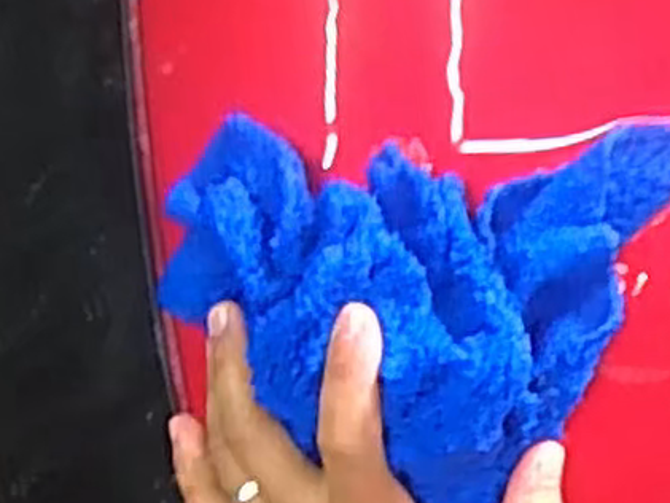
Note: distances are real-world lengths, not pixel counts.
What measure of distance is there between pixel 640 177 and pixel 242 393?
6.67 inches

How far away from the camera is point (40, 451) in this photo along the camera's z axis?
1.757 feet

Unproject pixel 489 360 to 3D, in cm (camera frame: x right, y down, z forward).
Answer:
(5.2, 3.7, 37.3)

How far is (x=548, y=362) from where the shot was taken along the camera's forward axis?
1.325 feet

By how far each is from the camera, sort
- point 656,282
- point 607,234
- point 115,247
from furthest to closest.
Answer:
1. point 656,282
2. point 115,247
3. point 607,234

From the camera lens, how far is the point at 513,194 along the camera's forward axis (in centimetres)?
42.9

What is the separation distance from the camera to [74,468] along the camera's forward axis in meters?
0.532

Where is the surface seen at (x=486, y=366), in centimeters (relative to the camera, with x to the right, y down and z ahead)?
(5.1, 3.9, 37.3)

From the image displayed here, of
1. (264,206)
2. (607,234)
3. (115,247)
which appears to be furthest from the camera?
(115,247)

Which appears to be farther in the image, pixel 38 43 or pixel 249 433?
pixel 38 43

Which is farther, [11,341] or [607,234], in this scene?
[11,341]

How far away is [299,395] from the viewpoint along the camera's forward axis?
1.328 ft

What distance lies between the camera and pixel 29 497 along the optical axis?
0.541 meters

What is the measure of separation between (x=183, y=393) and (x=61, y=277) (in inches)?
3.45

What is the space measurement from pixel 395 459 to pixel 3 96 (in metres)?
0.264

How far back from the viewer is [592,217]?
1.329 feet

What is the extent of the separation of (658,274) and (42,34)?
23.74 inches

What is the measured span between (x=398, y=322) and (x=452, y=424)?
0.046 metres

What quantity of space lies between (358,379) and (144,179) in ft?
0.511

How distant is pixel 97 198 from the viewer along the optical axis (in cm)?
50.8

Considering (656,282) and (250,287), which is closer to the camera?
(250,287)

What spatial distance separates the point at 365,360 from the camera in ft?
1.289

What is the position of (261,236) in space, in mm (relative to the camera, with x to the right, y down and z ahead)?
(-28, -6, 439)
